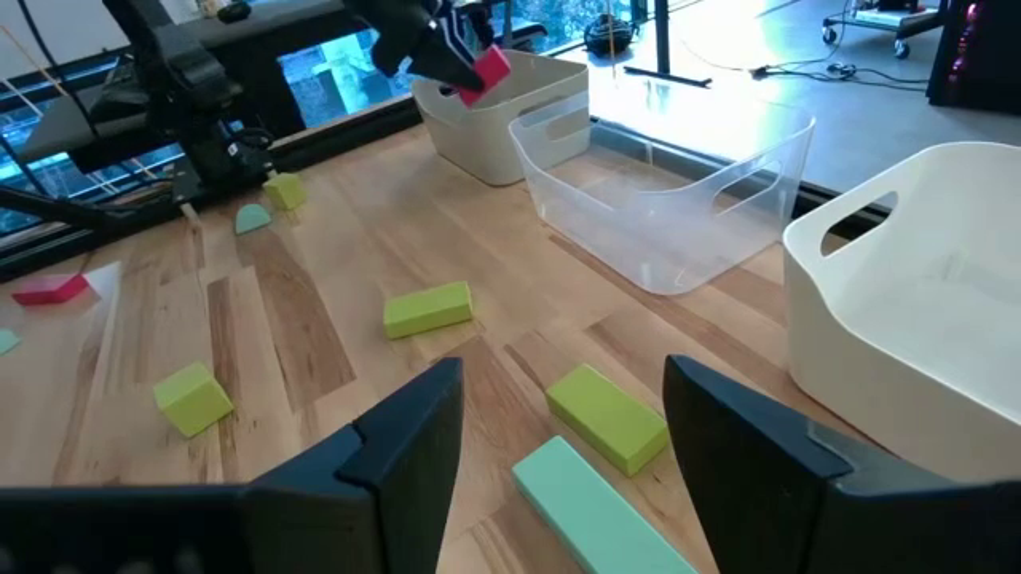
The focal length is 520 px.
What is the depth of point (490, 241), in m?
0.44
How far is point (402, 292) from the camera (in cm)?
40.8
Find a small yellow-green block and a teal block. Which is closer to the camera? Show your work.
Small yellow-green block: at (420, 311), depth ≈ 35.8 cm
Teal block: at (618, 547), depth ≈ 20.5 cm
Compare the depths: 20.5 < 35.8
Closer: teal block
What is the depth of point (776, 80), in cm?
297.9
